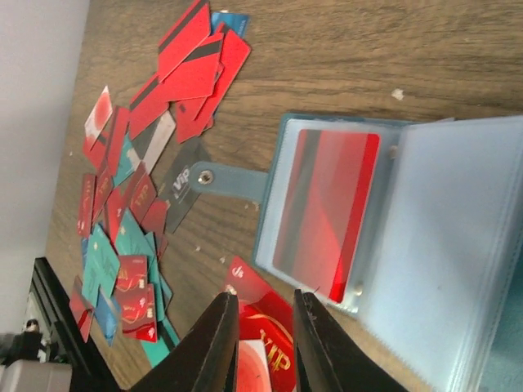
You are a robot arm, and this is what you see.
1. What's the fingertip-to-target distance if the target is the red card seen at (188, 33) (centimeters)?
29.2
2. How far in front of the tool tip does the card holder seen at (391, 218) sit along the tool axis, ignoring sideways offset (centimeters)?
5.6
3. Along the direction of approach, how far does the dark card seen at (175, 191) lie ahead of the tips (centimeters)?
20.2
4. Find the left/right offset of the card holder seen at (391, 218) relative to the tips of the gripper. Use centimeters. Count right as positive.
5.8
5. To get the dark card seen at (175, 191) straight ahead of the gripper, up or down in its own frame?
down
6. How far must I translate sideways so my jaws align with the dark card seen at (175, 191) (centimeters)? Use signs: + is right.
-8.4
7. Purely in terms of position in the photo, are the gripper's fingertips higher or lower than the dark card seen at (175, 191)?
lower
